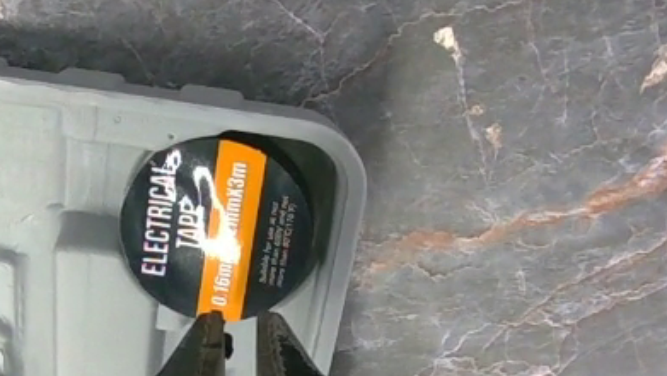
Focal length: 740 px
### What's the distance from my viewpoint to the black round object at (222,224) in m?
about 0.155 m

